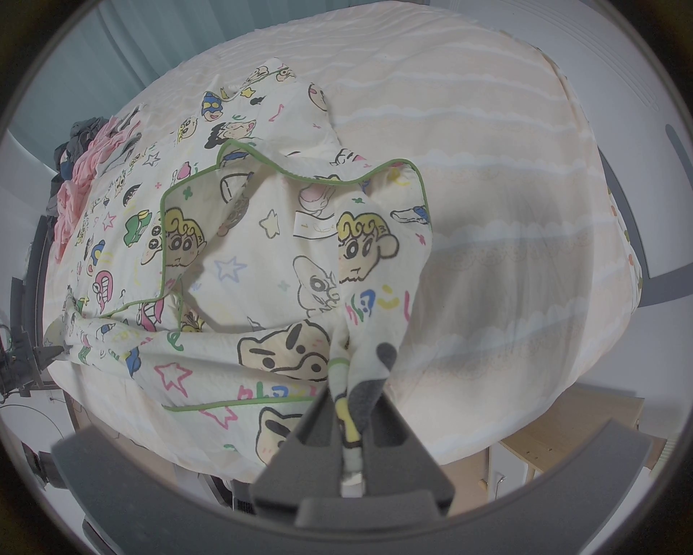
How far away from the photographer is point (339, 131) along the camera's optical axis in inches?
6.55

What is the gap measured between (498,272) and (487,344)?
0.200ft

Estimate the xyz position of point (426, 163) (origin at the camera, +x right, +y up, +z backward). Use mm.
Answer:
(75, 107, -151)

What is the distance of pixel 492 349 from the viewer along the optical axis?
0.12 m

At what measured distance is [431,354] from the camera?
124mm

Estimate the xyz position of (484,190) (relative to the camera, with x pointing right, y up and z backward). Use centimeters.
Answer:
(13.1, 8.2, -14.2)

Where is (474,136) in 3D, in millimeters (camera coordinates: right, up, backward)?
(143, 157, -151)

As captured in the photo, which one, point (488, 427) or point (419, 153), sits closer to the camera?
point (488, 427)

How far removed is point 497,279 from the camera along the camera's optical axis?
0.434ft

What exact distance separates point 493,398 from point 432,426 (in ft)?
0.19

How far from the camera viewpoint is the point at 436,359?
12.4 cm

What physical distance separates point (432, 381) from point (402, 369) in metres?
0.03

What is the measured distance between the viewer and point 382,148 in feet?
0.52

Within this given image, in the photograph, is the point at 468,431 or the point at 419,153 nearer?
the point at 468,431

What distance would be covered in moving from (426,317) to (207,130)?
1.130 ft

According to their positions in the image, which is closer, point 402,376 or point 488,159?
point 402,376

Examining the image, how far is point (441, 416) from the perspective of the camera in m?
0.12

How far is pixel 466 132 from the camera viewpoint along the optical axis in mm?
152

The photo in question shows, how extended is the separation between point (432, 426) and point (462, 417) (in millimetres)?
27

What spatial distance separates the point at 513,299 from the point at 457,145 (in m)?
0.16

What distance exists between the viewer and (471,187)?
0.14 metres
